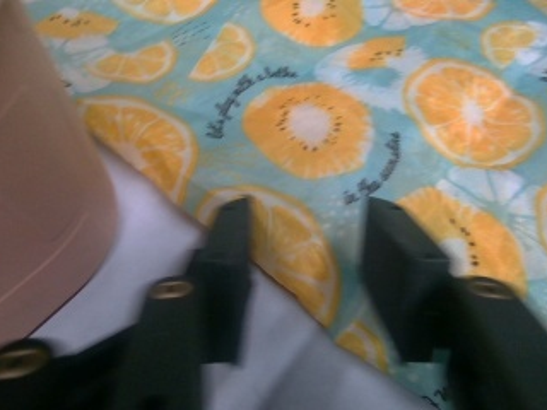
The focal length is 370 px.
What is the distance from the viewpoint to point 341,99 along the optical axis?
0.136 meters

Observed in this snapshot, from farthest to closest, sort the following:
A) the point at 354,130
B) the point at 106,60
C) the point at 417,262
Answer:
the point at 106,60
the point at 354,130
the point at 417,262

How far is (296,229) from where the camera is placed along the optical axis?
4.21 inches

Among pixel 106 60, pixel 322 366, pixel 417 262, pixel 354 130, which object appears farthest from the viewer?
pixel 106 60

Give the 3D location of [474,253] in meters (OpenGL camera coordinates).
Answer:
(0.058, -0.014, -0.106)

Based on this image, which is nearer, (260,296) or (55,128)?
(55,128)

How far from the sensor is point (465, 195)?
0.115 m

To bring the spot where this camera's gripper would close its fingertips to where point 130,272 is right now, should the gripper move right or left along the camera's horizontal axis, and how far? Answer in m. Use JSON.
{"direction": "left", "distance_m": 0.053}

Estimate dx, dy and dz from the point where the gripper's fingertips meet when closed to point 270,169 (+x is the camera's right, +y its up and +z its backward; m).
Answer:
(-0.011, 0.017, -0.004)

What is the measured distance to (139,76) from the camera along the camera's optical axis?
0.143 metres

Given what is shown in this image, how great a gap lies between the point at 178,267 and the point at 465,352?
7.8cm

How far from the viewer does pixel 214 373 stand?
0.096 meters

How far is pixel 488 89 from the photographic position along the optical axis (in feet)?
0.468

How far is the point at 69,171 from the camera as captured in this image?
3.10 inches

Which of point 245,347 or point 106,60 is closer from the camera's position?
point 245,347

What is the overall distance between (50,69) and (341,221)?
80 millimetres

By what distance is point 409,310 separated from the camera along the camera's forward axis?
0.071m

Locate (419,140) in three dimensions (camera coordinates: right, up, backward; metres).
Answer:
(0.050, 0.022, -0.126)

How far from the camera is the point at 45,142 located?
6.9 cm

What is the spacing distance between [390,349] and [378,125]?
0.241ft

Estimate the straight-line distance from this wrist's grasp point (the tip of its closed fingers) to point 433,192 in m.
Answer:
0.040

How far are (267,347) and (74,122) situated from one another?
7.3 centimetres

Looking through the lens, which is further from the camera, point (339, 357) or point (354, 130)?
point (354, 130)

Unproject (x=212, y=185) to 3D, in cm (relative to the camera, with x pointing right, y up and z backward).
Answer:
(-1.9, 0.6, -11.6)

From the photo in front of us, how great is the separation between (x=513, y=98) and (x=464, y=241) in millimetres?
71

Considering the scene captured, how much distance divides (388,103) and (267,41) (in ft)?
0.191

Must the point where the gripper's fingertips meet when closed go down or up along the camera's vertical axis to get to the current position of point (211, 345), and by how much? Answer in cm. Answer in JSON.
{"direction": "down", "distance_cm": 2.2}
